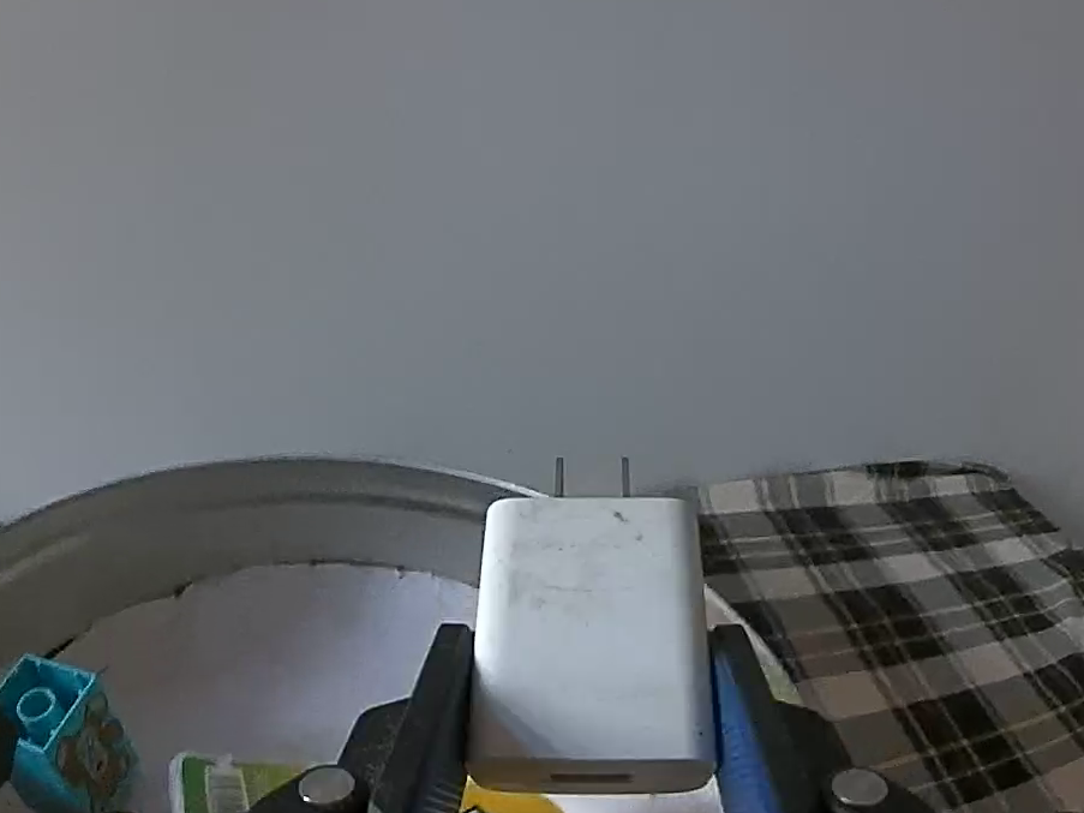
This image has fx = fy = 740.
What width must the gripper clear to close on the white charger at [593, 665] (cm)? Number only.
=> 3.4
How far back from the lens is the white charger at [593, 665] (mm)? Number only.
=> 102
